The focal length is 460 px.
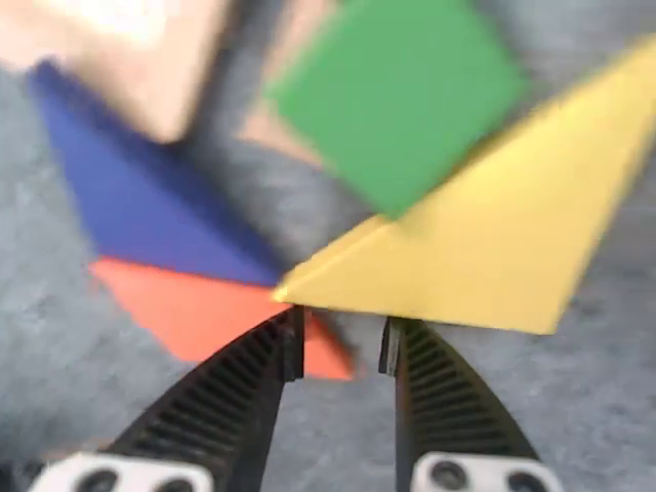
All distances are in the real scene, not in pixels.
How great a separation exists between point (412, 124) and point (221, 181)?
4.7 centimetres

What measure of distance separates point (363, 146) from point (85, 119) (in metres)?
0.054

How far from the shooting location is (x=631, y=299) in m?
0.117

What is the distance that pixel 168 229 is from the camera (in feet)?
0.347

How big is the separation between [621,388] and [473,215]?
0.079m

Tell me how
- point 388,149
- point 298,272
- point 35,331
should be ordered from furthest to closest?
1. point 35,331
2. point 298,272
3. point 388,149

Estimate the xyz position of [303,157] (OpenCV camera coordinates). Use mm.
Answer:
(-4, -18, 102)

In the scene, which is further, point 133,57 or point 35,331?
point 35,331

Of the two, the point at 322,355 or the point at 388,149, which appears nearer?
the point at 388,149

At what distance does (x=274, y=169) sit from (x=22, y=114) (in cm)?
5.8

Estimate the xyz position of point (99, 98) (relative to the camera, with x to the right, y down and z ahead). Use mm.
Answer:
(-46, -29, 96)

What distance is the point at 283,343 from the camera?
0.358 feet

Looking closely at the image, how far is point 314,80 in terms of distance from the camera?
0.081m

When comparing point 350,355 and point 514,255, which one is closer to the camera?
point 514,255

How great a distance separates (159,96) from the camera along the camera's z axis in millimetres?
94

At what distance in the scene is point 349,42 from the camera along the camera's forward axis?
0.256 feet

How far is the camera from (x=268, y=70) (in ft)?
0.308

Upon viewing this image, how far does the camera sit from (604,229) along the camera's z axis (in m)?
0.107

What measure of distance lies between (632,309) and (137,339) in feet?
0.455

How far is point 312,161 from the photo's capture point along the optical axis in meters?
0.103

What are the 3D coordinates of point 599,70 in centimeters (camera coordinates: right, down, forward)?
(5.2, -3.2, 8.8)

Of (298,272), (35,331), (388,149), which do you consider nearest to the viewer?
(388,149)
